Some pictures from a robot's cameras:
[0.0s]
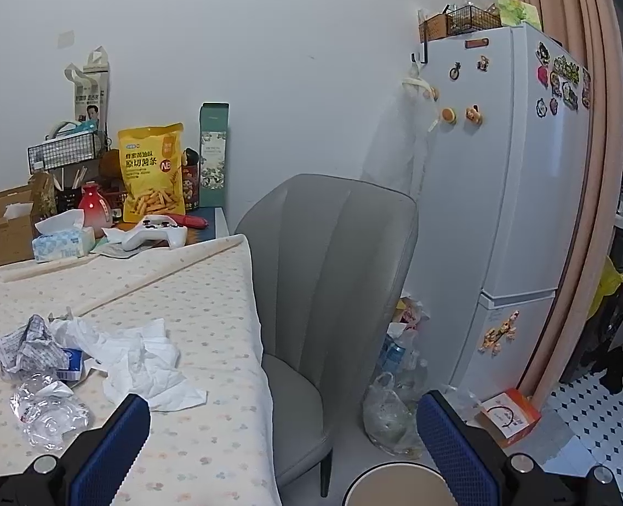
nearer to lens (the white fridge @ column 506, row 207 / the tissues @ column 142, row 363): tissues
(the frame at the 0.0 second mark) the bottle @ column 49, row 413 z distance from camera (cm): 22
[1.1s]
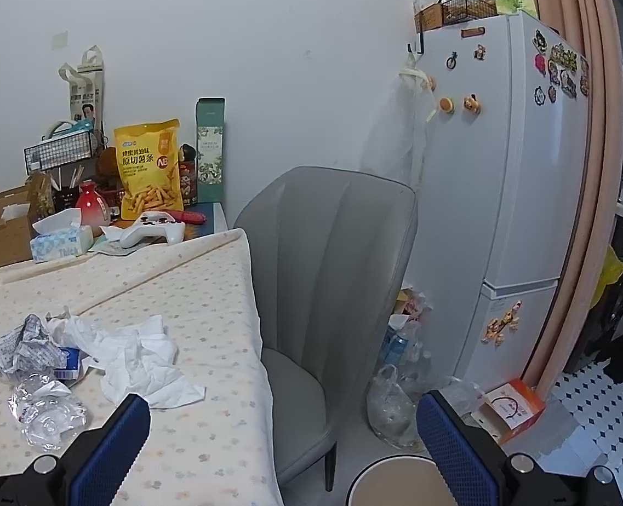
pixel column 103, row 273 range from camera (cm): 52
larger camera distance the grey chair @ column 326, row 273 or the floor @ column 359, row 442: floor
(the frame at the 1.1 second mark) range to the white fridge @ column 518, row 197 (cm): 82
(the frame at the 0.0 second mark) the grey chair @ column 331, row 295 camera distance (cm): 72
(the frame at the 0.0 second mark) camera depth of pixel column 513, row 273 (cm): 93
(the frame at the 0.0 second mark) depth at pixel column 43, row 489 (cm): 4
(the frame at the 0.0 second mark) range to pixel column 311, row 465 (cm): 57
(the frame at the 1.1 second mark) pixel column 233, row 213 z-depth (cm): 119
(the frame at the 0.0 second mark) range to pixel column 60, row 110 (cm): 87
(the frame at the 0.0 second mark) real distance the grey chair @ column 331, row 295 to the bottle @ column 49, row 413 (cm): 58
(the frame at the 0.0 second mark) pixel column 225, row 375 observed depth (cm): 34
